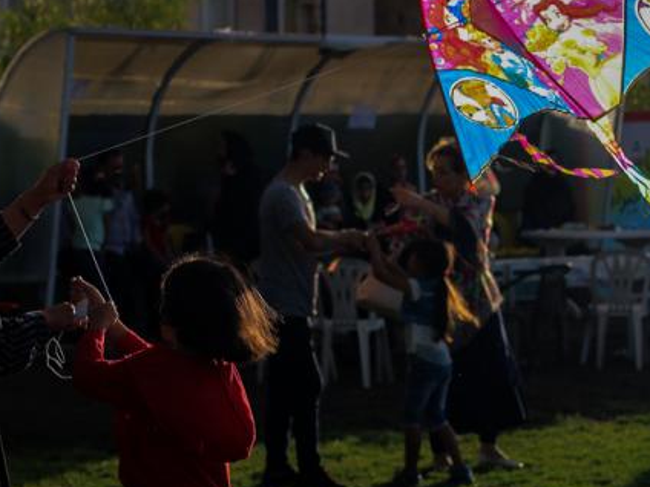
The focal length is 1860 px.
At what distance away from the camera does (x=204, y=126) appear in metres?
17.8

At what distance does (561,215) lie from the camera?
19.0 meters

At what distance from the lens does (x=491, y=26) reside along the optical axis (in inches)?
236

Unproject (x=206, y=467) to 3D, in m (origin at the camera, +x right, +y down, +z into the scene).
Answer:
(-0.32, 0.60, 5.00)

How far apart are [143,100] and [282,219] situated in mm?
7983

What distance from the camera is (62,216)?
626 inches

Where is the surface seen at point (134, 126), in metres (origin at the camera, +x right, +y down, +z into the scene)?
(-1.74, -1.07, 17.06)

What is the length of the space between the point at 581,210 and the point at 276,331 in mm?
11334

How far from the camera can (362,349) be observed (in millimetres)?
14488

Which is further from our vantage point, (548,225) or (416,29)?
(416,29)

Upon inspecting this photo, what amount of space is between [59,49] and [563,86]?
10.2 m

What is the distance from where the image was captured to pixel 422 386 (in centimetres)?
973

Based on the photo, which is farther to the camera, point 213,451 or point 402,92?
point 402,92

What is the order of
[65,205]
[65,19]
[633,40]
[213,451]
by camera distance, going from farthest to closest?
[65,19] → [65,205] → [633,40] → [213,451]

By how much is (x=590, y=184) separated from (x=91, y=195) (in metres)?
6.40

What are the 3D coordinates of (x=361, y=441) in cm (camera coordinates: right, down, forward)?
(22, 123, 1150)

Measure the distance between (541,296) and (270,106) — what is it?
145 inches

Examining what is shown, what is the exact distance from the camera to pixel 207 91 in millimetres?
17163

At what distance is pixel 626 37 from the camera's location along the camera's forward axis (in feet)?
19.5

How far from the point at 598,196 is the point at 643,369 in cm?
448

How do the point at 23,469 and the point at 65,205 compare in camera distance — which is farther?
the point at 65,205

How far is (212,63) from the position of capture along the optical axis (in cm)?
1660

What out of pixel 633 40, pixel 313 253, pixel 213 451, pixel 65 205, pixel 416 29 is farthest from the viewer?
pixel 416 29
